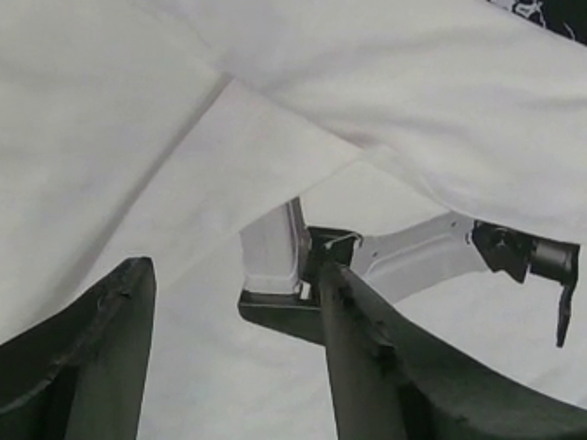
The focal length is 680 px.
Depth reading at the point at (223, 119)? 317mm
Depth reading at the point at (385, 237)? 379mm
Depth reading at the point at (554, 359)? 460mm
Depth reading at the point at (42, 46)? 278mm
Depth reading at the point at (371, 246)? 375mm
Depth reading at the point at (40, 360)? 85mm
Give an estimate of the distance between the point at (42, 46) and the point at (385, 237). 204mm
